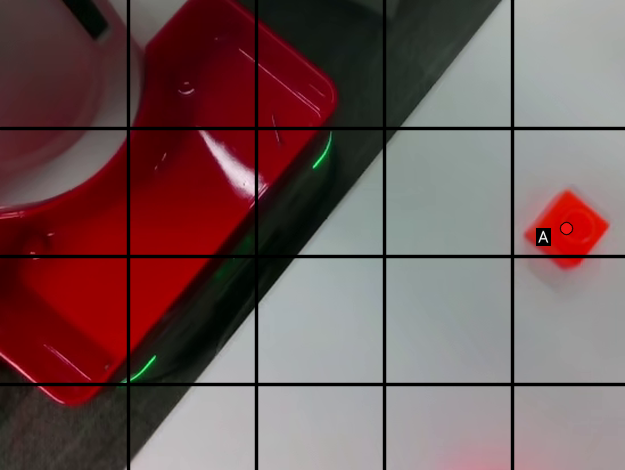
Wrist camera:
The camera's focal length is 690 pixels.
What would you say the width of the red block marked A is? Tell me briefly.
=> About 0.016m.
